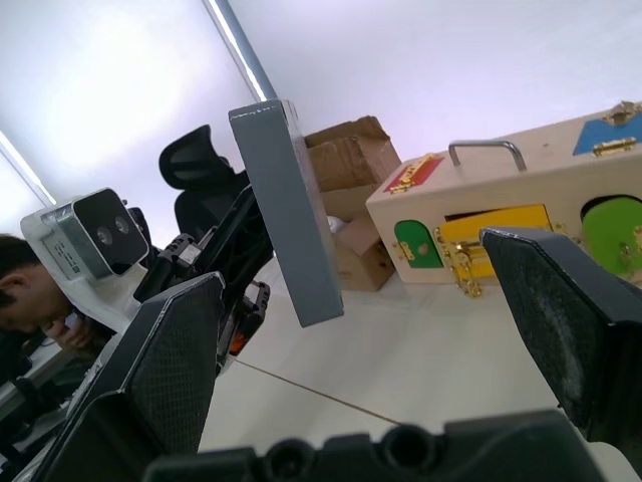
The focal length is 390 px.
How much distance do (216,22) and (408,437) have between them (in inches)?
43.75

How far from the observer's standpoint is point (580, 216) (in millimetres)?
340

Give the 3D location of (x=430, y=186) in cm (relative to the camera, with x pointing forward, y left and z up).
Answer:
(44.5, -12.4, 5.9)

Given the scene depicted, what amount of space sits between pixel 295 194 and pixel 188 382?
0.064 m

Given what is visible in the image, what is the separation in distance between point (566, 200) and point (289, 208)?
31.8 cm

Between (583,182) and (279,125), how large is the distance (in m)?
0.323

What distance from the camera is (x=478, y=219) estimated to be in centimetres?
39.0

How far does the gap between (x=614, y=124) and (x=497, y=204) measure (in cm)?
14.3

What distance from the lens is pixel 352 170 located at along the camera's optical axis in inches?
24.42

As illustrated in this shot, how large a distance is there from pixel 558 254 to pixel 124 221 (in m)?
0.194

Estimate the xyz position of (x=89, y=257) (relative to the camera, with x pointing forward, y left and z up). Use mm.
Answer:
(173, 104, -9)

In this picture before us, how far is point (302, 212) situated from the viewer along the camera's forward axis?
12.2 centimetres

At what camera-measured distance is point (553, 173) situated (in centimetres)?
34.1

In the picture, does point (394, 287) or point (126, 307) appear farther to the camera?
point (394, 287)

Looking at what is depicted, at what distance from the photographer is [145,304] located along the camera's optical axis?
0.080 m

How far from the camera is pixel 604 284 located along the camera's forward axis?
65 mm

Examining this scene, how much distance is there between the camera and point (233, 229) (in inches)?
6.83

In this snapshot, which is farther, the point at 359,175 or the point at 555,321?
the point at 359,175

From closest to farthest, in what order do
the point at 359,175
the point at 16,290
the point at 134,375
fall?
the point at 134,375 < the point at 359,175 < the point at 16,290

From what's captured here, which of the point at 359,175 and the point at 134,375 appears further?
the point at 359,175

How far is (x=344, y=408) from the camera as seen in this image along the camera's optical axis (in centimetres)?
37.6

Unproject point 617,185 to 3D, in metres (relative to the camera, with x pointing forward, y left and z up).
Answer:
(0.317, -0.243, 0.044)

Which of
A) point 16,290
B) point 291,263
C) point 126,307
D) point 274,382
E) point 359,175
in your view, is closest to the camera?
point 291,263
